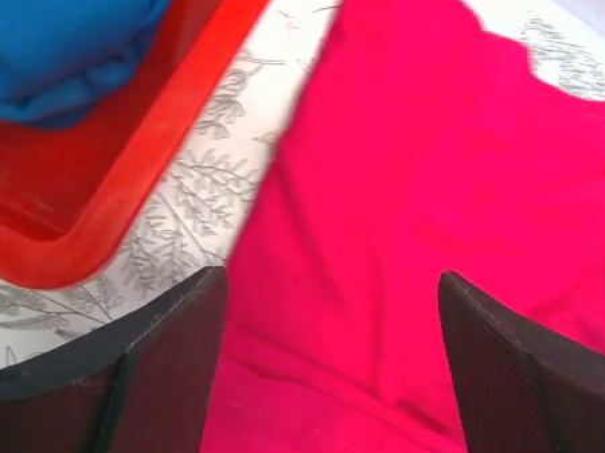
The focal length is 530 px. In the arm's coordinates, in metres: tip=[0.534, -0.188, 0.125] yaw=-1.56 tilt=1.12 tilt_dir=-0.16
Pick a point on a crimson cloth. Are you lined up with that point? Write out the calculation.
Crimson cloth: pixel (452, 160)
Spot straight below the gripper: (261, 300)
Offset right in the image ≈ 0.093 m
Offset up in the image ≈ 0.072 m
Image right, in the arm's axes = (cos(yaw), sin(yaw)) = (cos(-1.56), sin(-1.56)) = (0.011, -1.000)
Image up, in the arm's axes = (-sin(yaw), cos(yaw)) = (1.000, 0.011)
Move = offset right * image right + offset up * image up = 0.093 * (0.011, -1.000) + 0.072 * (1.000, 0.011) = (0.073, -0.092) m
Target = tip + move = (0.534, -0.188) + (0.073, -0.092) = (0.607, -0.280) m
Distance to move = sqrt(0.073^2 + (-0.092)^2) = 0.117 m
Lined up (within 0.02 m)? 0.117 >= 0.02, so no
